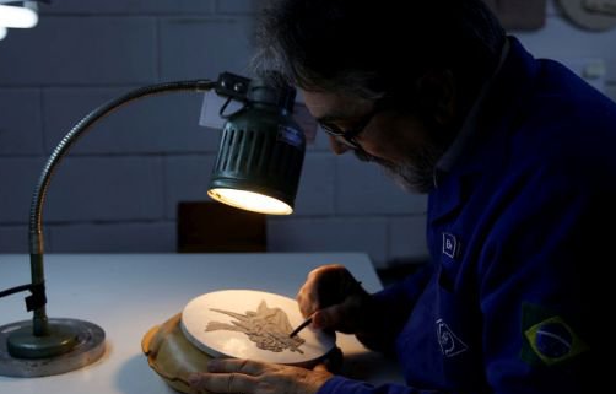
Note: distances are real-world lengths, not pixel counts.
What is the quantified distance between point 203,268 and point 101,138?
2.62 ft

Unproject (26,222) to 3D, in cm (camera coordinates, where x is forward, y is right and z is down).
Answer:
(237, -92, 8)

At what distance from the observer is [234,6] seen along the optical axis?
230cm

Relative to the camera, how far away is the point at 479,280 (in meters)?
0.94

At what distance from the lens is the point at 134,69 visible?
7.57ft

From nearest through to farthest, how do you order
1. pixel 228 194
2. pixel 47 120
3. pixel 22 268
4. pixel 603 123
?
pixel 603 123, pixel 228 194, pixel 22 268, pixel 47 120

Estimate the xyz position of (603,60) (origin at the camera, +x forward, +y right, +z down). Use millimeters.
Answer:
(2436, 960, -444)

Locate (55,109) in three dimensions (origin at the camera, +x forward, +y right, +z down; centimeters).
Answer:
(230, -79, -27)

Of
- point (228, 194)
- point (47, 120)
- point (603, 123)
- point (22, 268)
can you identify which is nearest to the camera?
point (603, 123)

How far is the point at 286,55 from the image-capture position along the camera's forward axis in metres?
1.01

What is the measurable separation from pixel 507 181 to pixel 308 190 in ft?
5.12

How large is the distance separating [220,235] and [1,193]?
733 millimetres

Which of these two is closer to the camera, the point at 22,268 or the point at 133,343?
the point at 133,343

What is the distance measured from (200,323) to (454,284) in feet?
1.42

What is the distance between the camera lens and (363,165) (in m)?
2.46

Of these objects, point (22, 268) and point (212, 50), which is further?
point (212, 50)

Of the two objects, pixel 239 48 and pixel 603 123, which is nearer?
pixel 603 123

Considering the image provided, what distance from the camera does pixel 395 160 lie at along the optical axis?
1097 mm

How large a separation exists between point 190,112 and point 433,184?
139 centimetres

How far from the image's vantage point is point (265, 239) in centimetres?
227

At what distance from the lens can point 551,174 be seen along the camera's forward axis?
854 mm

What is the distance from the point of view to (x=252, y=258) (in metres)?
1.82

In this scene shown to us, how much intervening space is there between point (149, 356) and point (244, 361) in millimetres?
215
